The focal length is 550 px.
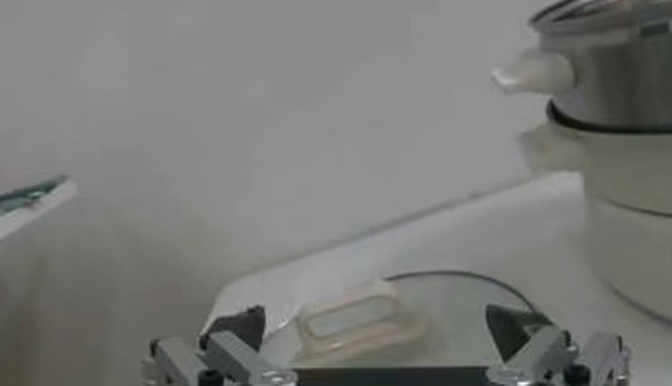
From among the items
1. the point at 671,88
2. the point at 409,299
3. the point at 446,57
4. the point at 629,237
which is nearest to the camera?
the point at 671,88

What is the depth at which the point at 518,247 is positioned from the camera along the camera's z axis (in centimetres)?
55.7

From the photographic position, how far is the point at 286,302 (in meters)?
0.632

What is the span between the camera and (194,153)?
730 mm

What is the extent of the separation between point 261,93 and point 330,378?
565 millimetres

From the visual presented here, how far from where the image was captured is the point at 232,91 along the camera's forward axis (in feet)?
2.307

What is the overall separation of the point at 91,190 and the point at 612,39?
66.4cm

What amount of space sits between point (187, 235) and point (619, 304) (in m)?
0.547

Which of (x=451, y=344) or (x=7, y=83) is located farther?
(x=7, y=83)

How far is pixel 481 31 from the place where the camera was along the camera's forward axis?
0.666 m

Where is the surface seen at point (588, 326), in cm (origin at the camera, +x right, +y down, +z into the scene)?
(18.8, 9.9, 40.6)

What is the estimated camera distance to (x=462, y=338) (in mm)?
449

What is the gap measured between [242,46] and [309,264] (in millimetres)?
288

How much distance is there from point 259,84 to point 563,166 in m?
0.420

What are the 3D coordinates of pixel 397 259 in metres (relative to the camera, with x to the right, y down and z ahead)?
(0.070, 0.076, 0.634)

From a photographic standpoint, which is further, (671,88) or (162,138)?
(162,138)

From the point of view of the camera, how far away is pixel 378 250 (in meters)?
0.680

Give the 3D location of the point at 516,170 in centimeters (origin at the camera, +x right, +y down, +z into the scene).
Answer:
(23.6, -3.0, 71.5)

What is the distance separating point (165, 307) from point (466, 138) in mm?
484

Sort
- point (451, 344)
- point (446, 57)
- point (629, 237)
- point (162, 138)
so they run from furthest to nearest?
1. point (162, 138)
2. point (446, 57)
3. point (451, 344)
4. point (629, 237)

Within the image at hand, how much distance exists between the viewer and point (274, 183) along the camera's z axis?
2.416 ft

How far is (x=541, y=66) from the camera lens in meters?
0.365

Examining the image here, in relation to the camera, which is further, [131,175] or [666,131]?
[131,175]
